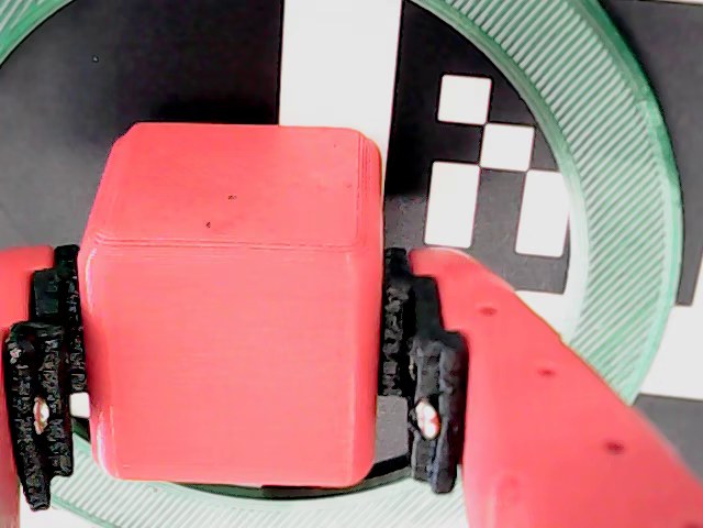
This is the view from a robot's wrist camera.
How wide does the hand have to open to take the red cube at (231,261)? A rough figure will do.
5cm wide.
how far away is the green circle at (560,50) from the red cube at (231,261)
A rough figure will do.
8cm or so.
